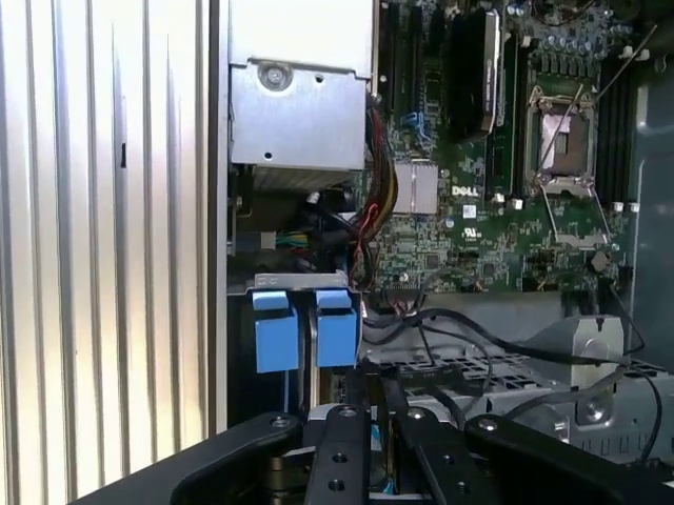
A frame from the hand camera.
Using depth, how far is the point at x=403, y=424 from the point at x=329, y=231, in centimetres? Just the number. 21
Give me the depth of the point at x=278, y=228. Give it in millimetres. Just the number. 331
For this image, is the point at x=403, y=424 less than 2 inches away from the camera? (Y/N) N
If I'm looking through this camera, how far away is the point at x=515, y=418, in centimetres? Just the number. 29
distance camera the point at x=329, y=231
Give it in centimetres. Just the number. 30
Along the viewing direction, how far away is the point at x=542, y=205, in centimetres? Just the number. 40
